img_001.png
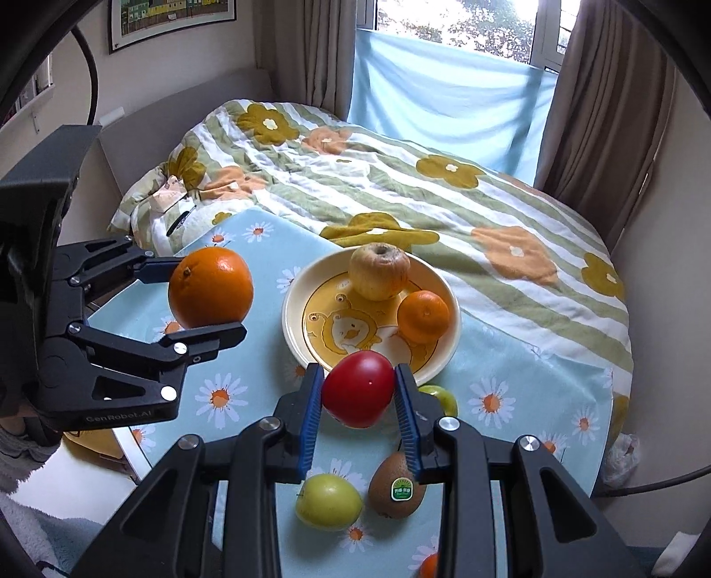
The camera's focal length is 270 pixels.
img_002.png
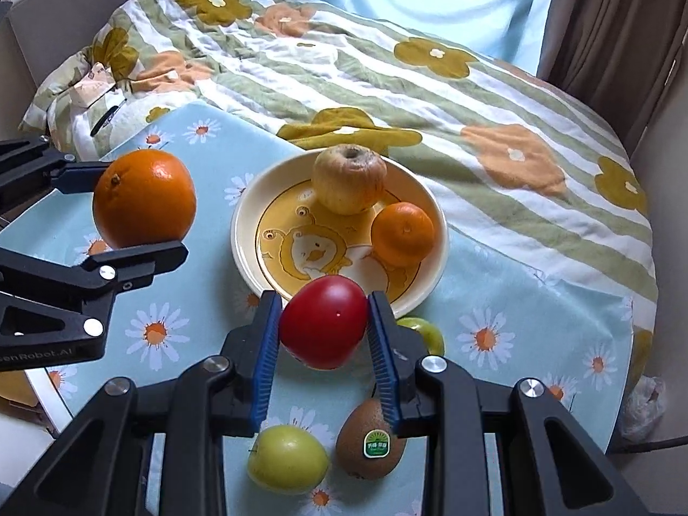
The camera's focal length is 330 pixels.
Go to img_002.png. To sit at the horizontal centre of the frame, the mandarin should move right.
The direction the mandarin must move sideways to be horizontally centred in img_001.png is right.
